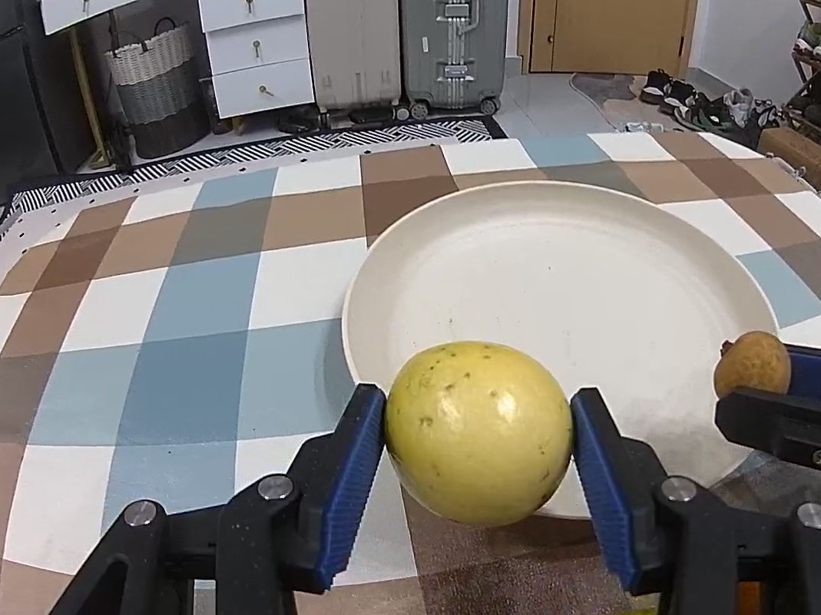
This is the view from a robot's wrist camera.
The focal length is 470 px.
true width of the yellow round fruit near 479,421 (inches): 1.8
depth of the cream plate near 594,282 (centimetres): 24.3
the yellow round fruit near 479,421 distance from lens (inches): 3.9
